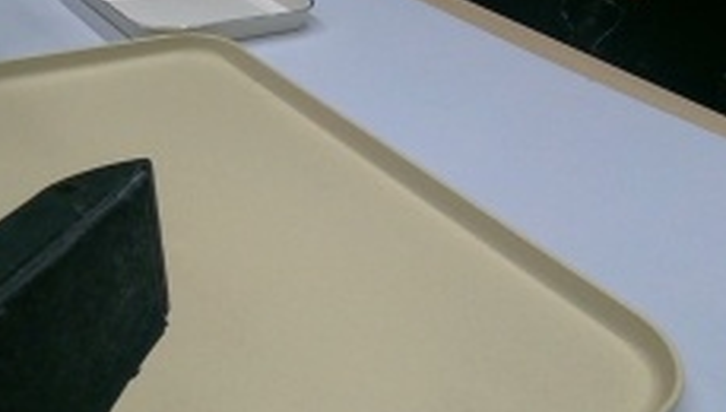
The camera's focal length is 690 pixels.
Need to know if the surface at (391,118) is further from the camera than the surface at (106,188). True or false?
True
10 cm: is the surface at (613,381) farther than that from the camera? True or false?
True
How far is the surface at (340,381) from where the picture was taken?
25.8 cm
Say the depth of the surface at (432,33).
56.7 cm
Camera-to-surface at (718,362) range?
28.2 cm
